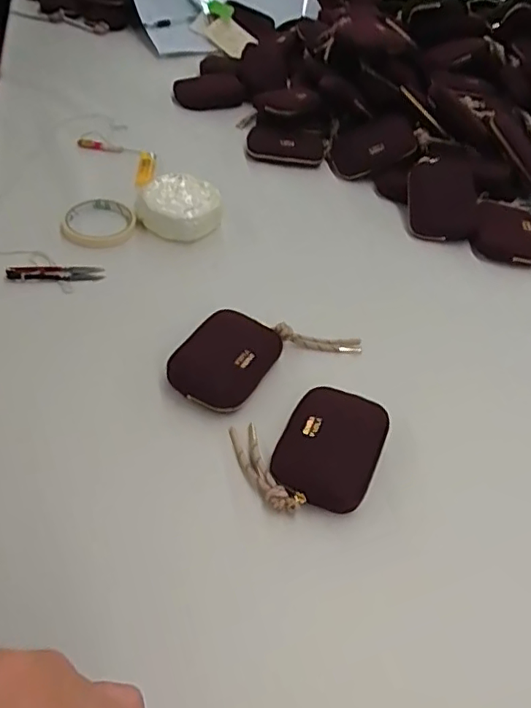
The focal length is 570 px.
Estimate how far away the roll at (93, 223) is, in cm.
71.3
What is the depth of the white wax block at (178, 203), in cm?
72.3
